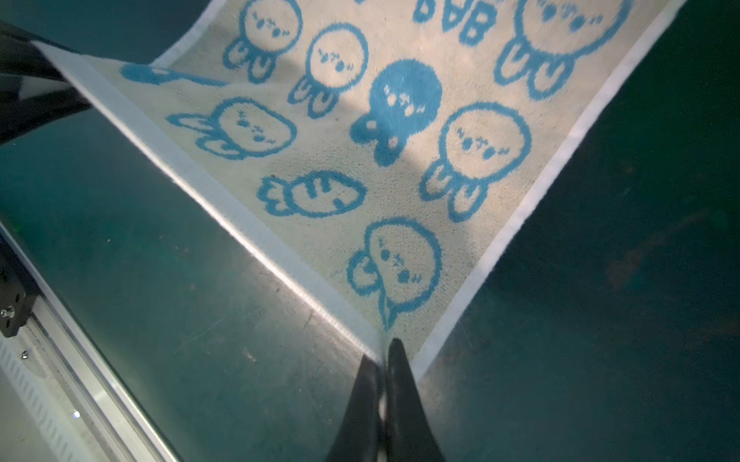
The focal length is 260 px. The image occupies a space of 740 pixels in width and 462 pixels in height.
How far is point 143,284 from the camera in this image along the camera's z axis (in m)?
0.24

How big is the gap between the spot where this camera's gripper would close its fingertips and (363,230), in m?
0.06

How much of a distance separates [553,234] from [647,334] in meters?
0.07

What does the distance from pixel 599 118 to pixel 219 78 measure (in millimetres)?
232

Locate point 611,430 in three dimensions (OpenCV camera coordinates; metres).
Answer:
(0.131, 0.112, 0.143)

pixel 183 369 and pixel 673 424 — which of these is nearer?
pixel 673 424

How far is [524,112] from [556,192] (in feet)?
0.16

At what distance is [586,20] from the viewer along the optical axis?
0.432ft

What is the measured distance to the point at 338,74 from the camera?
0.17m

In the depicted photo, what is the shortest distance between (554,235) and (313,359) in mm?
180

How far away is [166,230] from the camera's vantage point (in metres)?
0.24

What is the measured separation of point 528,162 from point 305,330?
18.0 cm

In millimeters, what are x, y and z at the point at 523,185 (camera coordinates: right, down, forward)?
(78, -13, 133)

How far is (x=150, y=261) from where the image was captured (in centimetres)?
24.2

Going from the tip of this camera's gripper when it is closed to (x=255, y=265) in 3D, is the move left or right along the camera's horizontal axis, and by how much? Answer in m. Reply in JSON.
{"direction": "left", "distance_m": 0.092}

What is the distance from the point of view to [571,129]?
13.1 centimetres

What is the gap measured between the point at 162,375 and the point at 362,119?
0.920ft

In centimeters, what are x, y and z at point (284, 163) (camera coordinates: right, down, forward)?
(-4.7, -2.5, 14.1)

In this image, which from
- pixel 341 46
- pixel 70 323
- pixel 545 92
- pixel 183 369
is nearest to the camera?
pixel 545 92

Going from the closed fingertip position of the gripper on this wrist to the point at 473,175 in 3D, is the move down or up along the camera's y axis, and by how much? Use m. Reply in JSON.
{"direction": "up", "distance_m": 0.070}

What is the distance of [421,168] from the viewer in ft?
0.49

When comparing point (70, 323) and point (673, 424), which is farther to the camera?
point (70, 323)

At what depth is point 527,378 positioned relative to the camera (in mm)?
154

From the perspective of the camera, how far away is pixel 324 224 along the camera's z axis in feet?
0.41

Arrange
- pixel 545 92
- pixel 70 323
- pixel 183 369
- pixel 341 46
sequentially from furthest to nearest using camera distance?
pixel 70 323 → pixel 183 369 → pixel 341 46 → pixel 545 92

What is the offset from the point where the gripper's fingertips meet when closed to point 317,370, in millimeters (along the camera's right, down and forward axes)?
(-39, 59, 99)

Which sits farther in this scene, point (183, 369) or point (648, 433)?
point (183, 369)
